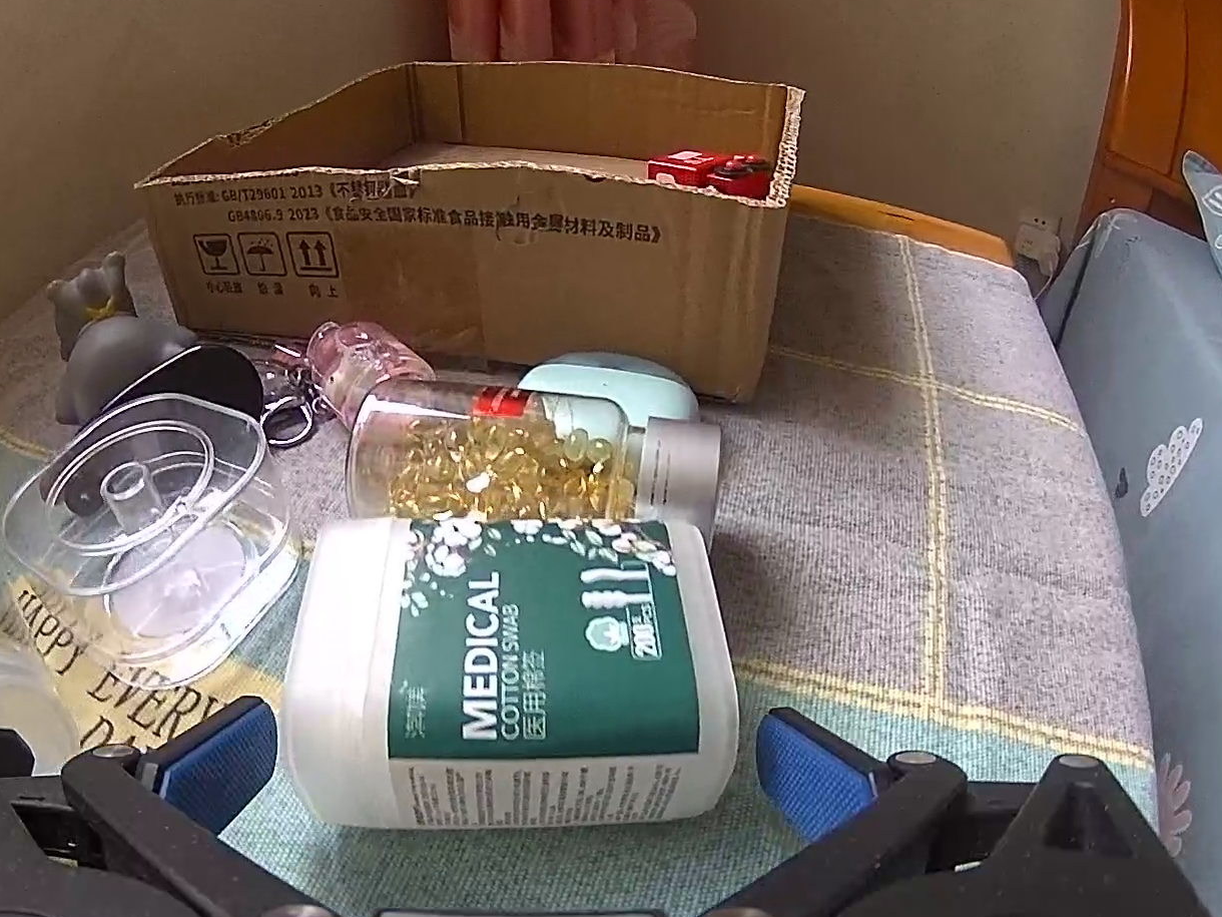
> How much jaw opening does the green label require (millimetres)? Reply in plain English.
The green label is roughly 54 mm across.
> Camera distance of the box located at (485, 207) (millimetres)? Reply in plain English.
Looking through the camera, the box located at (485, 207) is about 226 mm away.
